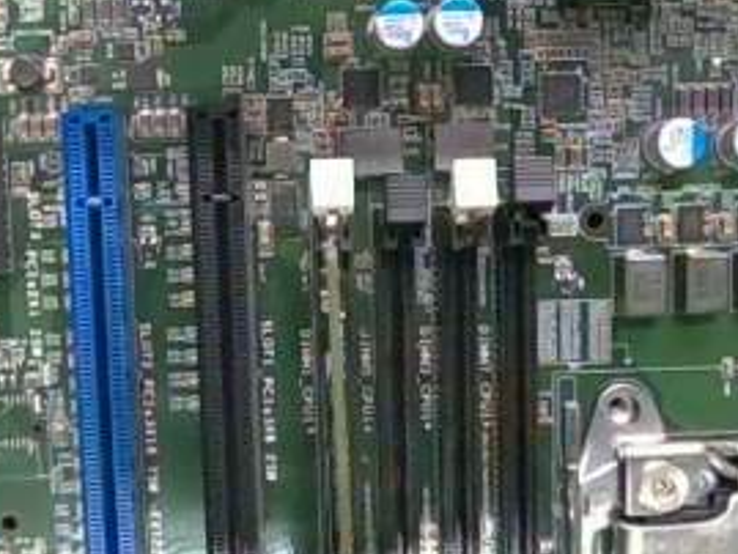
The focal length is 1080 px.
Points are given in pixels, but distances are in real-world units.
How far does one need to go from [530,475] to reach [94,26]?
10.7cm

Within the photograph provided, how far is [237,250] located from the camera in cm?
18.2

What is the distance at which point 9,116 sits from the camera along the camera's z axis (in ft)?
0.59

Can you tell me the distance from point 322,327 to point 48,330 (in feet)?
0.15

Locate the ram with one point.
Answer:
(338, 396)

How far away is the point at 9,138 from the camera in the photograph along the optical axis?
181 mm

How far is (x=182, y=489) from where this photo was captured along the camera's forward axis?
7.32 inches

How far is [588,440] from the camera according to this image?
0.619ft

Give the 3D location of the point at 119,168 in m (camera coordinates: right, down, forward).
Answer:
(-0.041, -0.018, 0.176)

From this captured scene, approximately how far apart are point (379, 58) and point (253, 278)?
4.3 cm

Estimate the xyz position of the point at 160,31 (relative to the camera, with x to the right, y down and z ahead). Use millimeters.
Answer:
(-35, -41, 181)

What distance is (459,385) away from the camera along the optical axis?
0.611 feet

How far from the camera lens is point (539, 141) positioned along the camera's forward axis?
7.34 inches

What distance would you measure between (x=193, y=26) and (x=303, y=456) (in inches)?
2.98

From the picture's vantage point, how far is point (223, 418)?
184 millimetres
